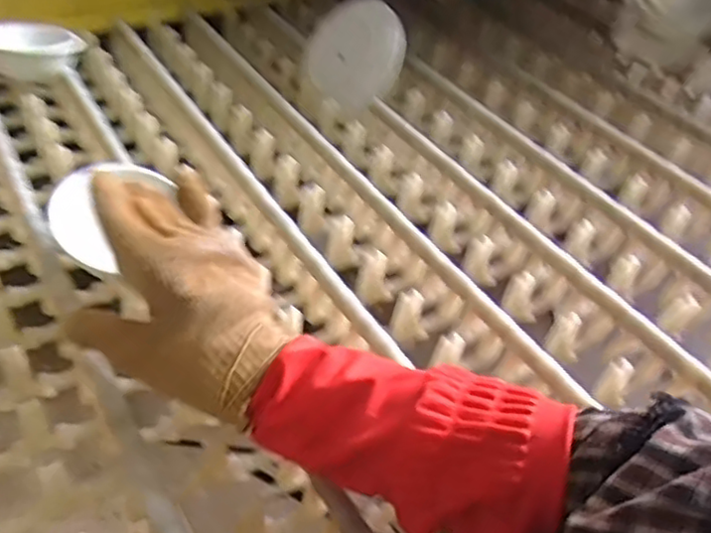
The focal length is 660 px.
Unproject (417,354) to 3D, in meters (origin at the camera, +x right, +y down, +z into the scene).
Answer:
(0.054, 0.080, 0.602)

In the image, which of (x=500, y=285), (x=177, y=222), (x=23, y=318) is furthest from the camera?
(x=500, y=285)

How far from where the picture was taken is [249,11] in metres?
0.949

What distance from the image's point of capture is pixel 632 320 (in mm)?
573

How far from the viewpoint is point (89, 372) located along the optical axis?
485 mm

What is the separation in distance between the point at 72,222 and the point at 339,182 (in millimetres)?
307

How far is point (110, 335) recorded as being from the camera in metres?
0.411

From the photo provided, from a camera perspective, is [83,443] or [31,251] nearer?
[83,443]

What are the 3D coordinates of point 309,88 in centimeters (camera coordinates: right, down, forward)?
(-5.9, -22.0, 83.3)

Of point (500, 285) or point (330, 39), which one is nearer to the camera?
point (500, 285)

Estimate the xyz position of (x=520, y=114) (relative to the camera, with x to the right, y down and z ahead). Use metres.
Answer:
(0.197, -0.182, 0.835)

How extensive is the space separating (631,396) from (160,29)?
0.728 metres

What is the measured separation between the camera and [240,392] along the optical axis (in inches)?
15.76

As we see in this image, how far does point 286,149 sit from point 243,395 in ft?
1.406

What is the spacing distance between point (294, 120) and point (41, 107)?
11.09 inches

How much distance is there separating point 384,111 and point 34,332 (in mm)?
461

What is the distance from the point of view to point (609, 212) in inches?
27.00

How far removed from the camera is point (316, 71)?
0.822 meters

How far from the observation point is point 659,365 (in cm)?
56.0

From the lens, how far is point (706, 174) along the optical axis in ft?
2.572

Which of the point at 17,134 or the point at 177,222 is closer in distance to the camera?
the point at 177,222

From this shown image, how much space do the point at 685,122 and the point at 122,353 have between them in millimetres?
694

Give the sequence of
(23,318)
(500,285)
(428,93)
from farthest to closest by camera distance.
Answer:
(428,93) > (500,285) > (23,318)
